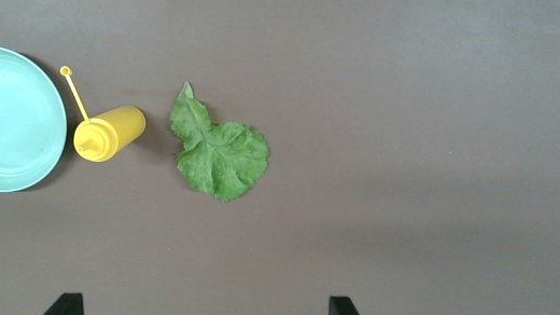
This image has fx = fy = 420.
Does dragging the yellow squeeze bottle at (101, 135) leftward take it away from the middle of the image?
yes
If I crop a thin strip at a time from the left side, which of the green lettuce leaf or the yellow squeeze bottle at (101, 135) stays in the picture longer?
the green lettuce leaf
